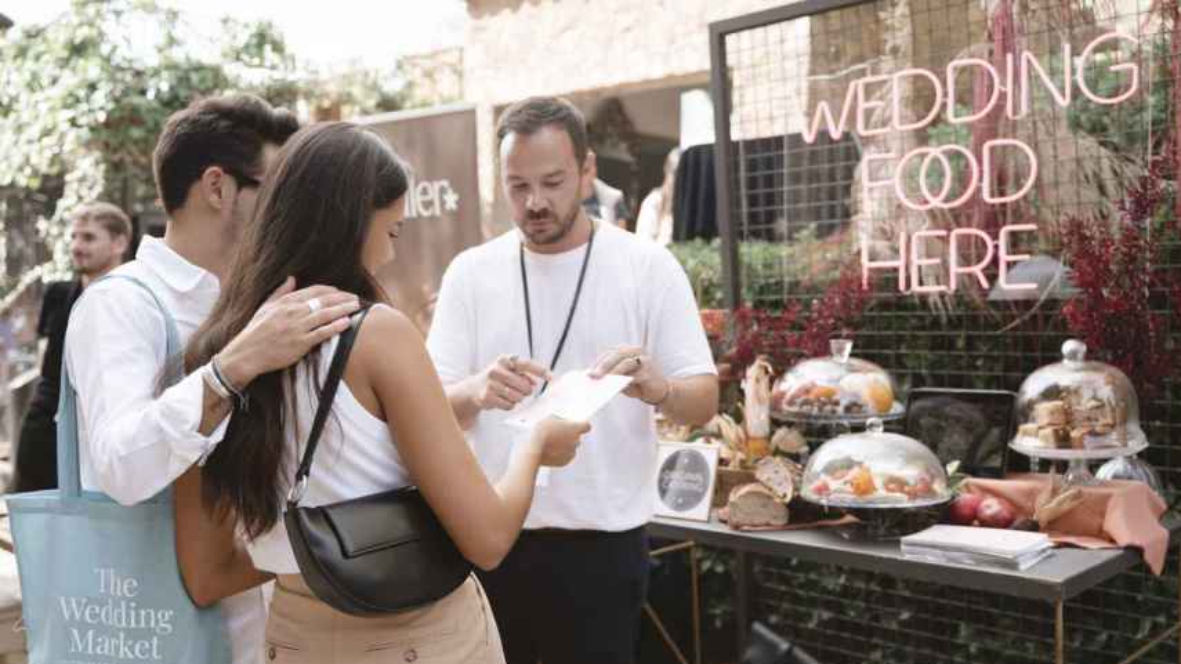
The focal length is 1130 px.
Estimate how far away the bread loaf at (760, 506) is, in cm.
326.4
